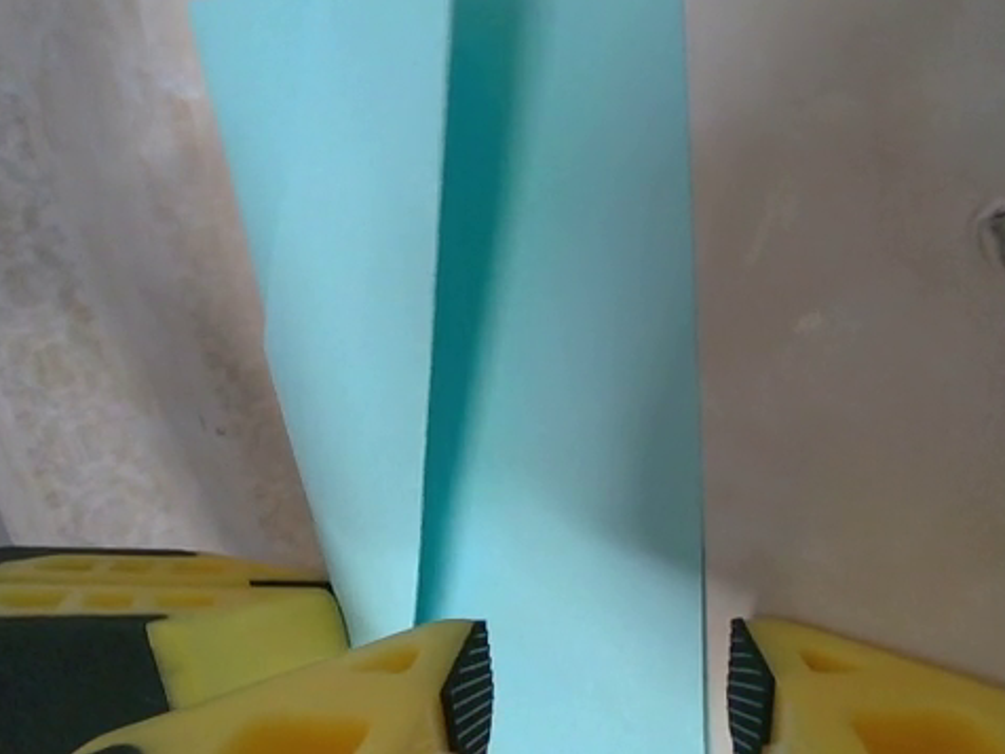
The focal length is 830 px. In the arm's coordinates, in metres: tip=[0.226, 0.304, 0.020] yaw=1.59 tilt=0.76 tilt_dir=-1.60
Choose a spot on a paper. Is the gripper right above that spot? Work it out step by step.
Paper: pixel (524, 499)
Spot straight below the gripper: (671, 611)
Offset right in the image ~ -0.023 m
Offset up in the image ~ 0.006 m
Image right, in the arm's axes = (cos(yaw), sin(yaw)) = (cos(1.59), sin(1.59)) = (-0.019, 1.000)
Image up, in the arm's axes = (-sin(yaw), cos(yaw)) = (-1.000, -0.019)
Move = offset right * image right + offset up * image up = -0.023 * (-0.019, 1.000) + 0.006 * (-1.000, -0.019) = (-0.006, -0.023) m
Goal = tip + move = (0.226, 0.304) + (-0.006, -0.023) = (0.220, 0.281) m
Length of the move = sqrt((-0.006)**2 + (-0.023)**2) = 0.024 m
Lined up (within 0.02 m)? 0.024 >= 0.02, so no
